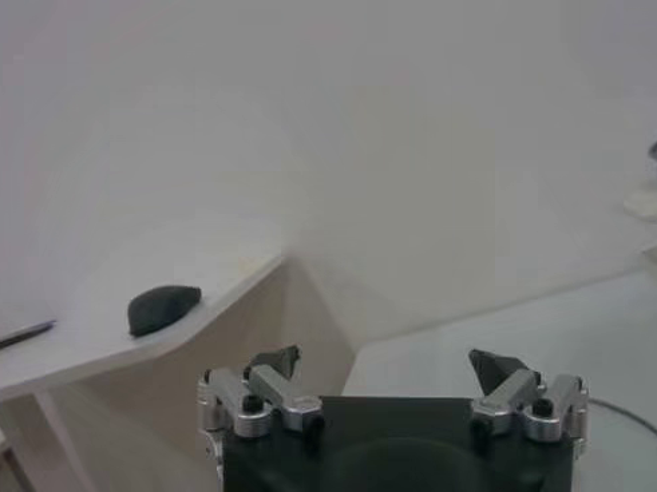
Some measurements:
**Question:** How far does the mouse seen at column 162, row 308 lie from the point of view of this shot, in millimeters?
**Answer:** Around 497 millimeters.

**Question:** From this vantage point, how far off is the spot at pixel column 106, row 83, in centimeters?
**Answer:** Its depth is about 74.3 centimeters.

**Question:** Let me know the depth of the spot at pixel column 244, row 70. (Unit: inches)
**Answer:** The spot at pixel column 244, row 70 sits about 26.9 inches away.

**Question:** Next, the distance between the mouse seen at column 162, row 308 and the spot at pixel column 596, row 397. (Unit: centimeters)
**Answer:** roughly 46.7 centimeters

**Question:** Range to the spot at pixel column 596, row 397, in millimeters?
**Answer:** Maybe 423 millimeters.

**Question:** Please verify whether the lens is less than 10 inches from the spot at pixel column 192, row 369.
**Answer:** no

